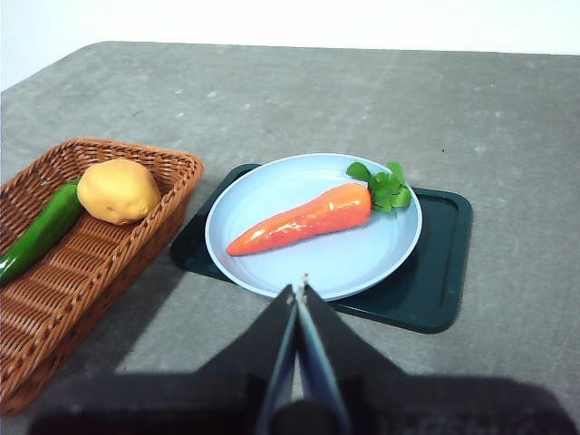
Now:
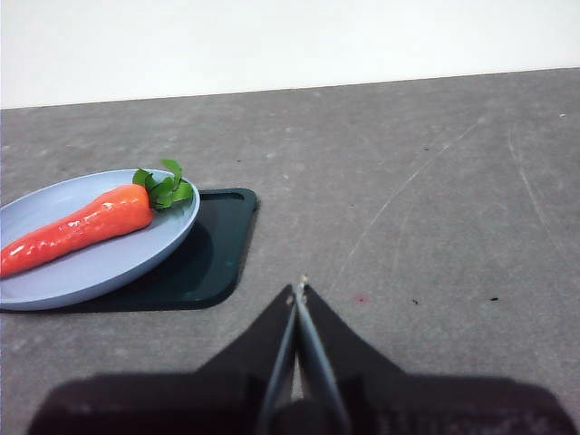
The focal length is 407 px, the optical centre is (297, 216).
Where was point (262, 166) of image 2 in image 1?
[471, 163]
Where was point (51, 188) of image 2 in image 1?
[273, 165]
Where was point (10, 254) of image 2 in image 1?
[252, 236]
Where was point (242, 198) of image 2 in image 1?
[455, 207]
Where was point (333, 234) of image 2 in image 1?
[562, 276]
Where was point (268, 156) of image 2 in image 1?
[477, 149]
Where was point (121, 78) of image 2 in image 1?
[314, 24]
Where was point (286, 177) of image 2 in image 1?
[501, 183]
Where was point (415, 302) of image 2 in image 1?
out of view
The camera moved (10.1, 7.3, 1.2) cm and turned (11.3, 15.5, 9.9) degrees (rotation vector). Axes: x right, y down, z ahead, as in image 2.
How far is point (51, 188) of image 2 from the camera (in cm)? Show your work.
Same point in image 1: (273, 165)
Lens distortion: small
Without the rotation = (273, 165) rotated by (-11.3, -15.5, -9.9) degrees = (156, 260)
Shift in x = 156 - 51 = 105 px
Pixels from centre = 156 - 297 = -141 px
Depth = (focal length · move right - pixels from centre · move ahead) / shift = (407 · 10.1 - (-141) · 1.2) / 105 = (4110.7 - (-169.2)) / 105 = 4279.9 / 105 = 40.8 cm
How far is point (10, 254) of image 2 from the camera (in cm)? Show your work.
Same point in image 1: (252, 236)
Lens distortion: small
Without the rotation = (252, 236) rotated by (-11.3, -15.5, -9.9) degrees = (143, 341)
Shift in x = 143 - 10 = 133 px
Pixels from centre = 143 - 297 = -154 px
Depth = (focal length · move right - pixels from centre · move ahead) / shift = (407 · 10.1 - (-154) · 1.2) / 133 = (4110.7 - (-184.8)) / 133 = 4295.5 / 133 = 32.3 cm
